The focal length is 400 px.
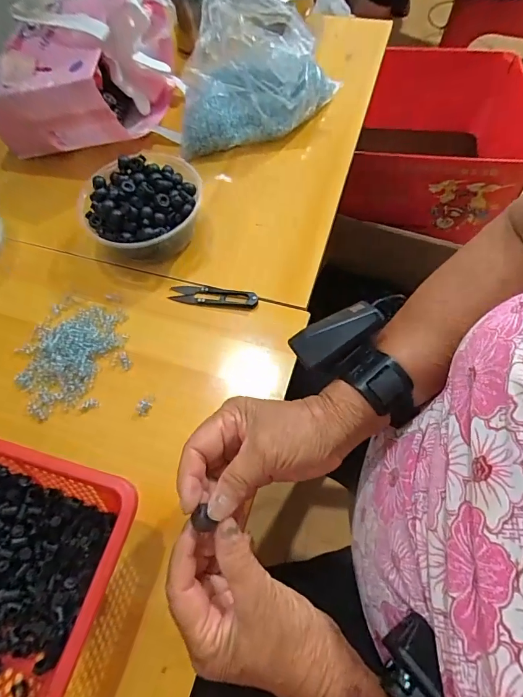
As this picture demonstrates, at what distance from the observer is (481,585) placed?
0.18 meters

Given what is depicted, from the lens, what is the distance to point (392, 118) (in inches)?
40.16

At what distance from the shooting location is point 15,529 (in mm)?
331

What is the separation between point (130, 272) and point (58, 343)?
118 millimetres

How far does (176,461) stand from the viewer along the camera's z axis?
38.4 cm

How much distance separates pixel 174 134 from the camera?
1.867 feet

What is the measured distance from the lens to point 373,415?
0.955 ft

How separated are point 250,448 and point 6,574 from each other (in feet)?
0.78

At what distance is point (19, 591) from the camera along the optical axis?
32.5cm

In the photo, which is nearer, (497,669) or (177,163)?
(497,669)

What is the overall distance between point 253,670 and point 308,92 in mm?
625

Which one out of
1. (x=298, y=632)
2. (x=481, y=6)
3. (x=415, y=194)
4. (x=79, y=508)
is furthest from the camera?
(x=481, y=6)

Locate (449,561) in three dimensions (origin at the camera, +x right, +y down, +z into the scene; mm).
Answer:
(99, 112, 211)

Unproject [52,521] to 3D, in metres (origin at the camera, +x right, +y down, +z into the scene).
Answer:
(-0.178, 0.147, 0.341)

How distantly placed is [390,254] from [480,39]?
2.526ft

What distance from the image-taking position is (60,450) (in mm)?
391

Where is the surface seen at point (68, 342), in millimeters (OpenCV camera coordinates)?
(-205, -6, 424)

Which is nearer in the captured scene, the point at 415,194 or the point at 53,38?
the point at 53,38

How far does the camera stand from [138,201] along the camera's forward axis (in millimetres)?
448

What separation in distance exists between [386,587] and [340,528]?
554mm

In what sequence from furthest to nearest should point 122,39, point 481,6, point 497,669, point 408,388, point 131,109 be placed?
point 481,6, point 131,109, point 122,39, point 408,388, point 497,669

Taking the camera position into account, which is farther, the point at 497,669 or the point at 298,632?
the point at 298,632

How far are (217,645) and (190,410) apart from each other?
0.20 meters
